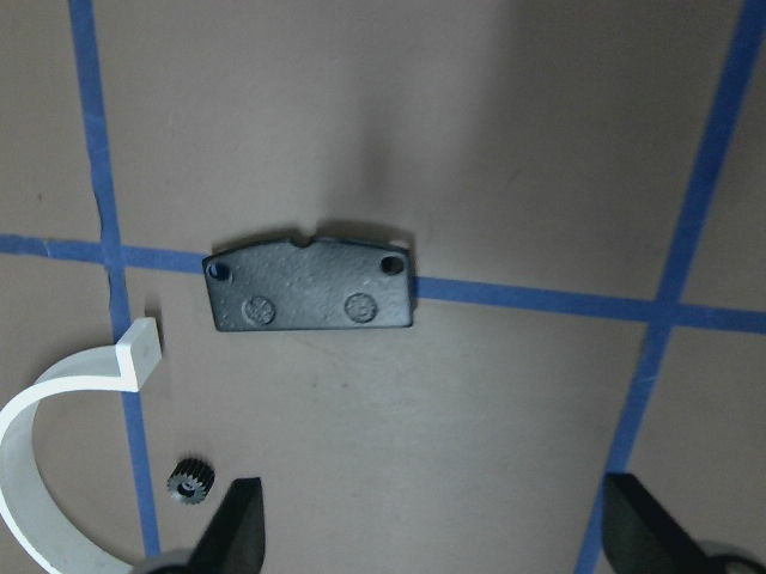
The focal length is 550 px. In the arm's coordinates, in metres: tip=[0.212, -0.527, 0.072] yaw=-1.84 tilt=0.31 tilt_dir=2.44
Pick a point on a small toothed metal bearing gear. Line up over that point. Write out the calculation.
Small toothed metal bearing gear: at (189, 483)
Where the gripper would land: (442, 338)
Gap right in the picture ≈ -0.127 m
Gap up in the picture ≈ -0.085 m
Picture right, in the arm's axes = (cos(yaw), sin(yaw)) = (cos(-1.84), sin(-1.84)) = (-0.266, -0.964)
Picture up, in the arm's axes = (-sin(yaw), cos(yaw)) = (0.964, -0.266)
Move = gap right × picture right + gap up × picture up = -0.127 × (-0.266, -0.964) + (-0.085) × (0.964, -0.266) = (-0.048, 0.145) m
New position = tip + move = (0.212, -0.527) + (-0.048, 0.145) = (0.164, -0.382) m
Length of the move = √((-0.048)² + 0.145²) = 0.153 m
Lined up to begin with (within 0.02 m)? 0.153 ≥ 0.02, so no
